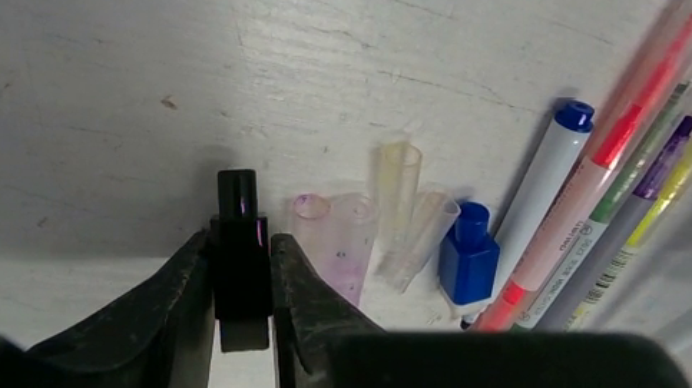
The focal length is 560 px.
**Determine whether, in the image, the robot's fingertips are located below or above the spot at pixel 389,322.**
above

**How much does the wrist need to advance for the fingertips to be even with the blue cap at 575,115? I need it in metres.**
0.023

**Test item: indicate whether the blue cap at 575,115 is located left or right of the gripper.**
right

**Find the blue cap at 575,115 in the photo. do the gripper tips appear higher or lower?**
lower

